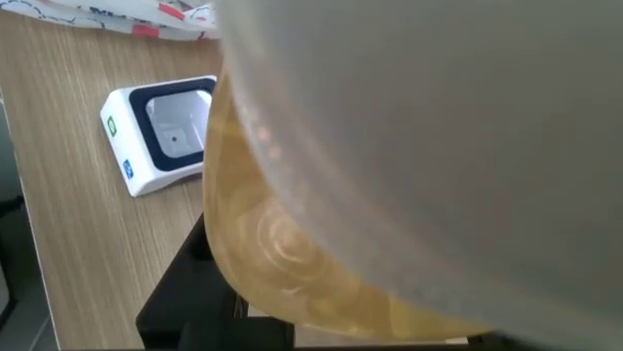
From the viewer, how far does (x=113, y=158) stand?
1.114ft

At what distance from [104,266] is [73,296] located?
3.2 centimetres

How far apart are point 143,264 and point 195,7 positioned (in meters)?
0.337

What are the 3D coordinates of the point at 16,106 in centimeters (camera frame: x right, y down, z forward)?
(-26.9, -6.3, 30.2)

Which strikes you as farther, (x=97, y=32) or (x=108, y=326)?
(x=97, y=32)

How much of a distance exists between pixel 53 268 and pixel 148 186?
102mm

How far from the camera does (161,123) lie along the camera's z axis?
0.322m

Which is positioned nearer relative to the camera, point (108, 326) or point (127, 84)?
point (108, 326)

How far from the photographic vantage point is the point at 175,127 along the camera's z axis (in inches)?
12.93

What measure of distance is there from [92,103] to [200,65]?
14.2 centimetres

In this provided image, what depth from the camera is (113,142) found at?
0.328 meters

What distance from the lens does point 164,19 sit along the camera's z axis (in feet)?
1.142

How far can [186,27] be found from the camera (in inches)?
14.27

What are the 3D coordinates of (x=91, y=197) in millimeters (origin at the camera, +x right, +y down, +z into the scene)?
(-211, 21, 318)

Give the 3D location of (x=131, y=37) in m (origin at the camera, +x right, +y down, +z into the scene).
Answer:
(-0.211, -0.162, 0.387)

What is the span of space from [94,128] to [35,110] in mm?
48

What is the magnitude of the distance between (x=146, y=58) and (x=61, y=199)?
7.34 inches

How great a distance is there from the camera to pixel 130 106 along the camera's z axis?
31.0 cm

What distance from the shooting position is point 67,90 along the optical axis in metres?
0.331

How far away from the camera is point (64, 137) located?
1.042 feet

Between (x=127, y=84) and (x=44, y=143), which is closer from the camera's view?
(x=44, y=143)
